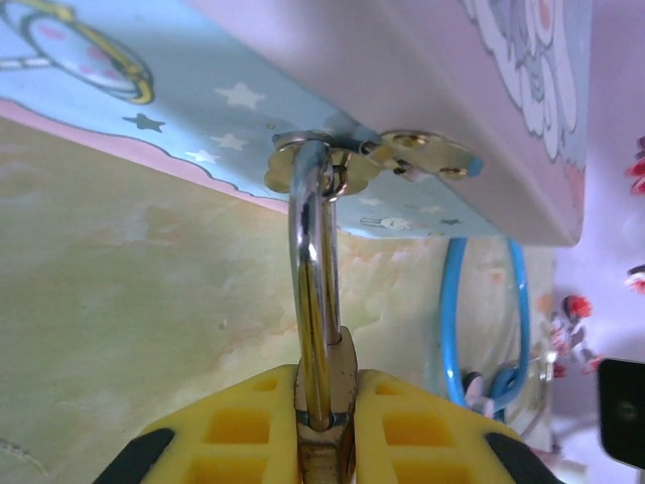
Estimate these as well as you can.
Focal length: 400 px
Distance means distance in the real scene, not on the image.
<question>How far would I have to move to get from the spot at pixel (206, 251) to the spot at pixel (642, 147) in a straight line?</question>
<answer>Straight line: 59.5 cm.</answer>
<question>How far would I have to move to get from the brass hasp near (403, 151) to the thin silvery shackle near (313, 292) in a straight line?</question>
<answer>Straight line: 2.7 cm.</answer>
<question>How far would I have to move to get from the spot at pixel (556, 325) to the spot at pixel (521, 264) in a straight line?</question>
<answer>Straight line: 27.7 cm.</answer>
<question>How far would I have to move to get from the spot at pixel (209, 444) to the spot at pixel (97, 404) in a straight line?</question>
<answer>Straight line: 3.7 cm.</answer>
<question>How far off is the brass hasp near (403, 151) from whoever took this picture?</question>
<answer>Approximately 6.5 cm.</answer>
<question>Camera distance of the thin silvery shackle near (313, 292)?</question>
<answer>Looks like 5.7 cm.</answer>
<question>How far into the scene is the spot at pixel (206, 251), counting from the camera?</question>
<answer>I'd say 10.4 cm.</answer>
